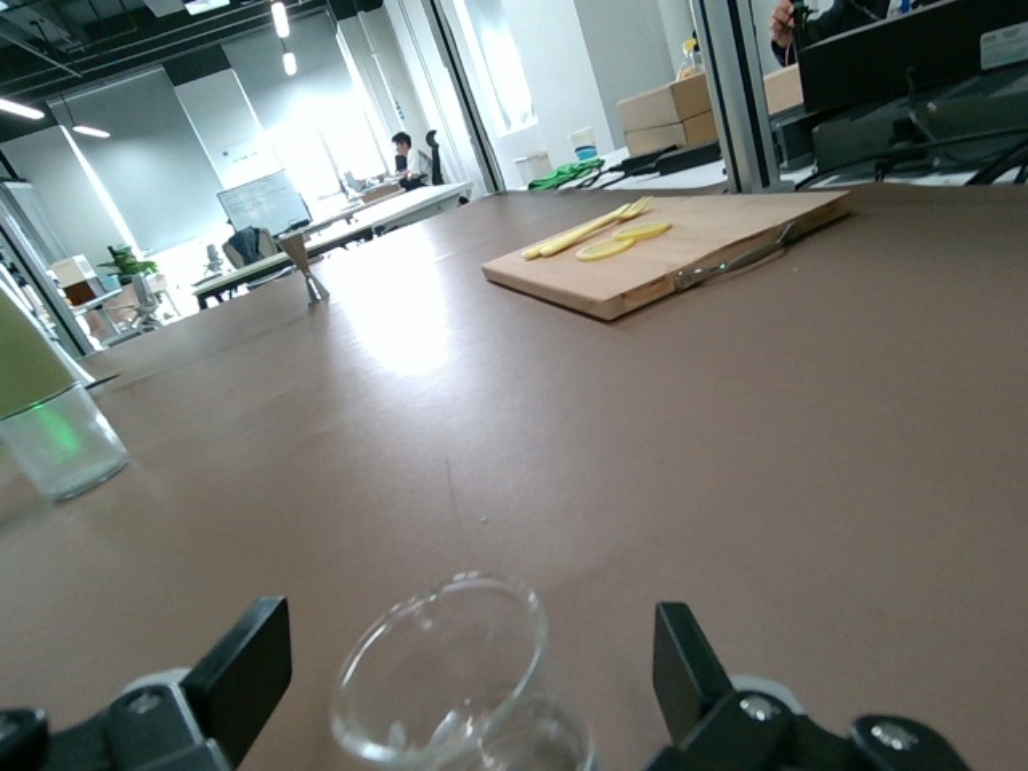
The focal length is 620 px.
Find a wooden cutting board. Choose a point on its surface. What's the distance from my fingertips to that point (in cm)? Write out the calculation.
Where the fingertips would meet: pixel (477, 614), depth ≈ 16.4 cm
Wooden cutting board: pixel (715, 228), depth ≈ 54.5 cm
Ahead = object depth − fingertip depth = 54.5 − 16.4 = 38.1 cm
Right of the fingertips ≈ 18.4 cm
Down from the fingertips ≈ -20.0 cm
Total distance = √(ahead² + right² + down²) = √(38.1² + 18.4² + (-20.0)²) = 46.8 cm
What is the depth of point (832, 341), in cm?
32.6
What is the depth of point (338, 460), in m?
0.407
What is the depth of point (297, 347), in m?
0.775
